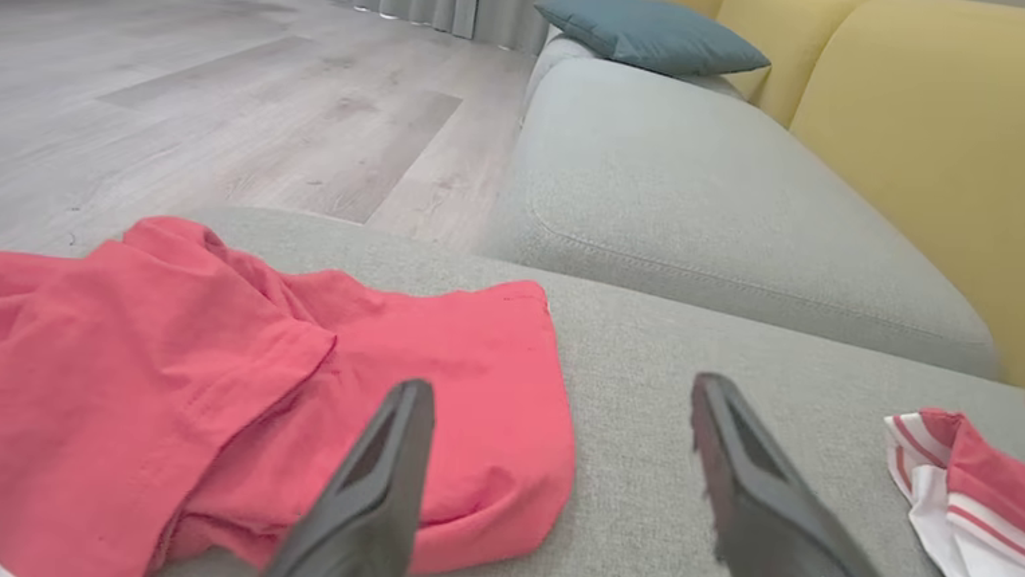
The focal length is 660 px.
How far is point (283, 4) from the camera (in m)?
2.959
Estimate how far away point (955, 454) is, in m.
0.291
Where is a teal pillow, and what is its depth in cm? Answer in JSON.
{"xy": [650, 34], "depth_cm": 160.6}
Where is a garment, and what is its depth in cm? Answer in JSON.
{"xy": [59, 420], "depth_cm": 19.7}
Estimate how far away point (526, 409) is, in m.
0.295
